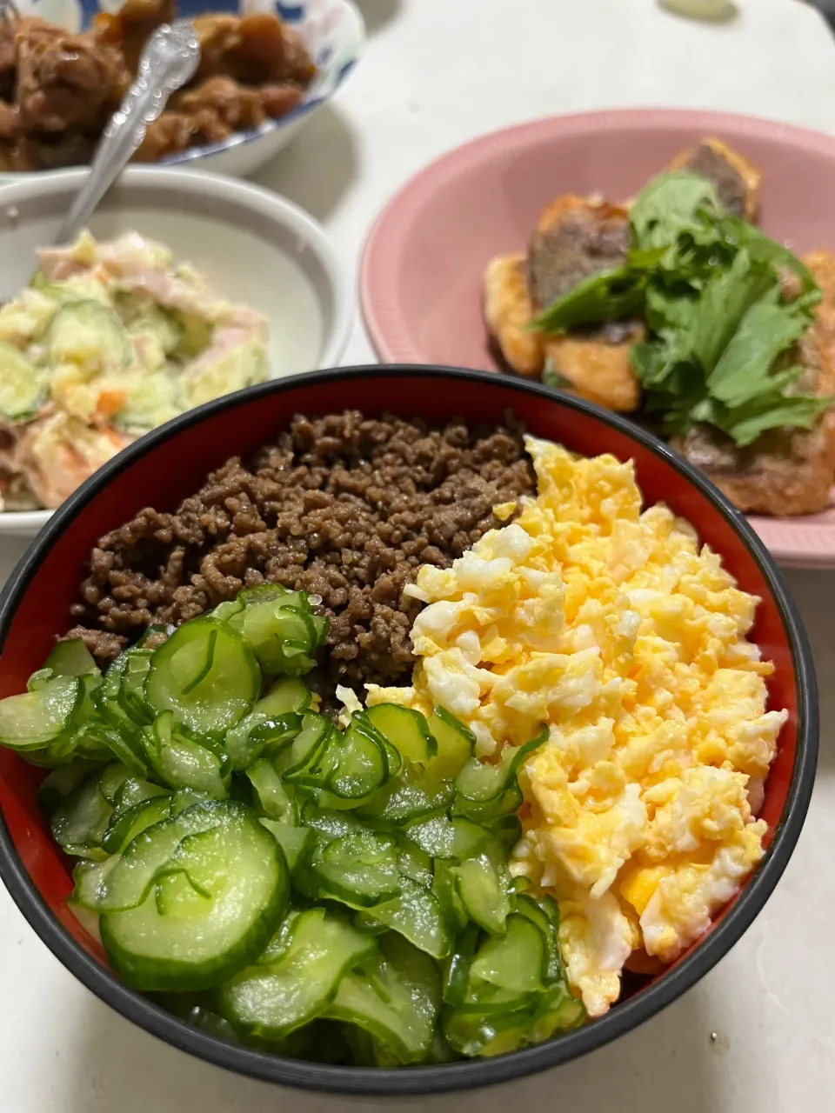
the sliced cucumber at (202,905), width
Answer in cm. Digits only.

3.0

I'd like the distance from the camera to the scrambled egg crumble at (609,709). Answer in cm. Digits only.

27.7

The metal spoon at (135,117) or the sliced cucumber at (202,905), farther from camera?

metal spoon

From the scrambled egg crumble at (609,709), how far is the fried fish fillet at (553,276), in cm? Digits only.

15.9

